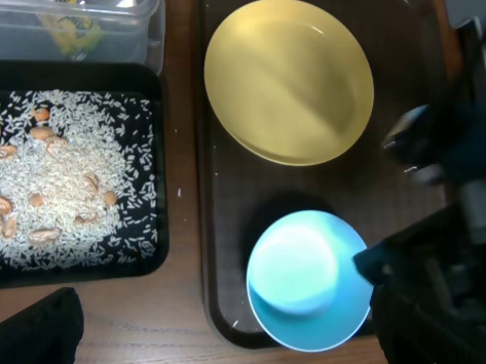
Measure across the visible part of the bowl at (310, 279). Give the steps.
Actual size ≈ 12.0 cm
Opposite edges: (297, 211), (318, 351)
Size in the image = √((318 - 297)² + (351 - 211)²) = 142 px
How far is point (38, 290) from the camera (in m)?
0.287
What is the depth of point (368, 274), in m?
0.240
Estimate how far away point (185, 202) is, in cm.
32.3
